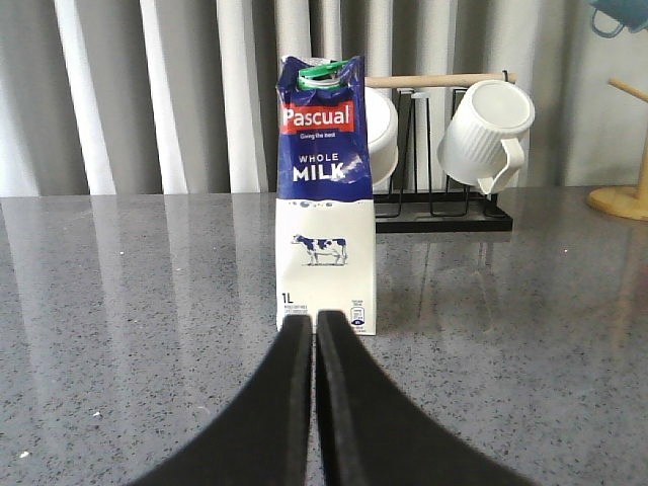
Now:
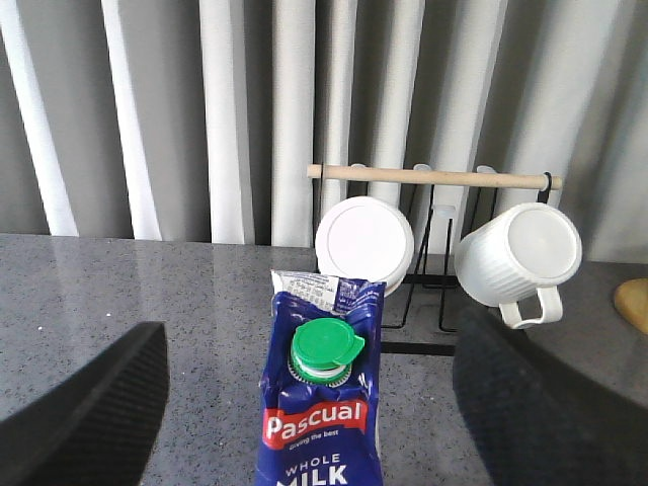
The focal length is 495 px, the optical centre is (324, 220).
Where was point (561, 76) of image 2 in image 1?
[512, 16]
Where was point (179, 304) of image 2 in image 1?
[206, 220]
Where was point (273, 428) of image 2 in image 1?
[288, 116]
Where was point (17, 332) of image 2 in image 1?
[70, 237]
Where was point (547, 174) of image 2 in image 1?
[504, 72]
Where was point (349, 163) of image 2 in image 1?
hidden
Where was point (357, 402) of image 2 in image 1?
[347, 104]
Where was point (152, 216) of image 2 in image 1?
[179, 170]
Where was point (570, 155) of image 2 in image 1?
[531, 84]
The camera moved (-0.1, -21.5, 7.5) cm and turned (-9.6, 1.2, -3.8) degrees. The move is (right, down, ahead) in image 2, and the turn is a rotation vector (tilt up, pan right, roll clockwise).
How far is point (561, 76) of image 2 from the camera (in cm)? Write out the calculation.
In image 1: (512, 16)
Lens distortion: small
With the camera's turn undone = (512, 16) rotated by (9.6, -1.2, 3.8) degrees = (533, -73)
Shift in y = -73 − 76 = -149 px
Pixels from centre = -73 − 220 = -293 px
Depth = (focal length × move down − pixels from centre × move ahead) ÷ shift = (495 × (-21.5) − (-293) × 7.5) ÷ (-149) = (-10642.5 − (-2197.5)) ÷ (-149) = -8445 ÷ (-149) = 56.7 cm
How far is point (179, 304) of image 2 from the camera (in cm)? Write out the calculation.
In image 1: (206, 220)
Lens distortion: small
With the camera's turn undone = (206, 220) rotated by (9.6, -1.2, 3.8) degrees = (196, 128)
Shift in y = 128 − 304 = -176 px
Pixels from centre = 128 − 220 = -92 px
Depth = (focal length × move down − pixels from centre × move ahead) ÷ shift = (495 × (-21.5) − (-92) × 7.5) ÷ (-176) = (-10642.5 − (-690)) ÷ (-176) = -9952.5 ÷ (-176) = 56.5 cm
